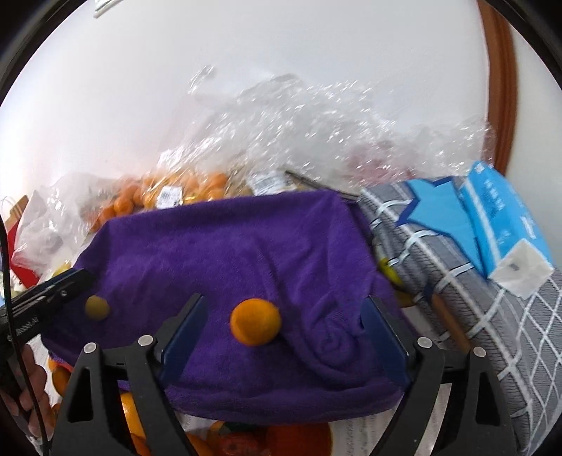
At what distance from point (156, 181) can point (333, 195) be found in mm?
298

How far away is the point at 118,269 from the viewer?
0.696 ft

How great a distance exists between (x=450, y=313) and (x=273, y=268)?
155 mm

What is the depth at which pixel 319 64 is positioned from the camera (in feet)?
0.852

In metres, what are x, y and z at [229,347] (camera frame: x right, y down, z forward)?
(-0.042, 0.081, 0.143)

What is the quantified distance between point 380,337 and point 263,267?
13.4 cm

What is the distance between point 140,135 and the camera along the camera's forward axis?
0.322 m

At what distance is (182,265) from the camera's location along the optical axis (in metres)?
0.212

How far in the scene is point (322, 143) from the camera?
11.63 inches

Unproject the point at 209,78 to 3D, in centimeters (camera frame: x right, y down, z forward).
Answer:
(-12.6, -26.9, 27.1)

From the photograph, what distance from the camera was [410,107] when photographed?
0.942ft

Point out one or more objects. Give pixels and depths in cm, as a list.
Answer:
- orange kumquat (255, 322): 13.3 cm

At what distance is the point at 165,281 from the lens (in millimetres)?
196

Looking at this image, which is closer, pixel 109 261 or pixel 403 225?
pixel 403 225

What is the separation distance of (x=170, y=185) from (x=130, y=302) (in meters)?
0.200

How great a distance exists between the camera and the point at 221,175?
0.990 ft

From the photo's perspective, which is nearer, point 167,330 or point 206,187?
point 167,330

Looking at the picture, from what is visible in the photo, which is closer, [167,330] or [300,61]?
[167,330]
